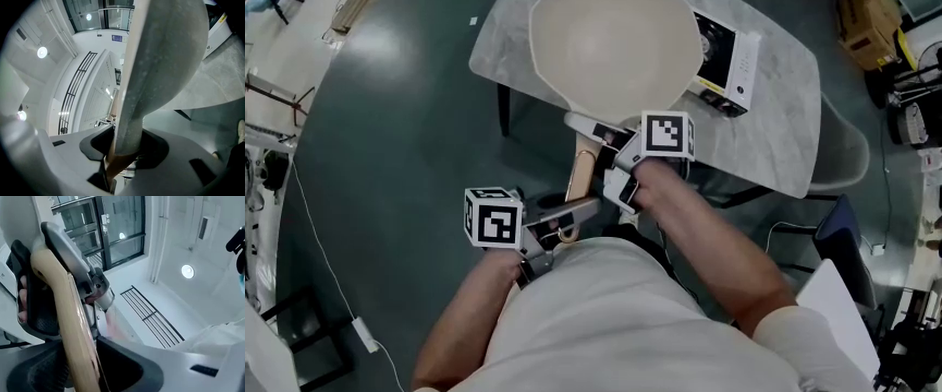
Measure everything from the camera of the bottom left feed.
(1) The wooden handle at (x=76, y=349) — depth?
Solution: Close to 7.8 cm.
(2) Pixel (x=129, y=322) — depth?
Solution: Close to 416.3 cm.
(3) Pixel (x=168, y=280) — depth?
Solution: Close to 488.0 cm.
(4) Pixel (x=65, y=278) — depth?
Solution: Close to 9.1 cm.
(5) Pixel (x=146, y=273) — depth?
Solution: Close to 528.3 cm.
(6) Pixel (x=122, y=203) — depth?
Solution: Close to 302.4 cm.
